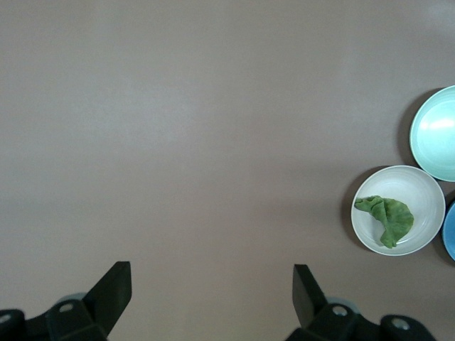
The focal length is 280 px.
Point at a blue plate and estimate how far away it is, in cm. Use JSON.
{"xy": [431, 138], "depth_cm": 57.5}
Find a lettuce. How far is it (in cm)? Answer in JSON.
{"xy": [394, 213], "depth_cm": 58.4}
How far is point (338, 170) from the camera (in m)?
0.60
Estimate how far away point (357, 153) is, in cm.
59.1
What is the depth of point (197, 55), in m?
0.57
